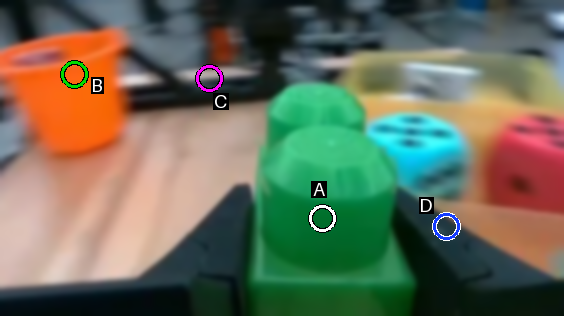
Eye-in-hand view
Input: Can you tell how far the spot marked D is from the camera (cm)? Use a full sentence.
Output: The range from the camera to the spot marked D is 8.2 cm.
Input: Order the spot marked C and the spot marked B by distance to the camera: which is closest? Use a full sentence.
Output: In the comparison between the spot marked C and the spot marked B, the closer to the camera is the spot marked B.
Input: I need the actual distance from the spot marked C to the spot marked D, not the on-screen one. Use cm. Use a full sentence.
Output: Taking depth into account, the spot marked C and the spot marked D are 67.1 cm apart.
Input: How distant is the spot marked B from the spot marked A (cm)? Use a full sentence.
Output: The spot marked A and the spot marked B are 48.5 cm apart.
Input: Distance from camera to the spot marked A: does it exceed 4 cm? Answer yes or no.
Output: Yes
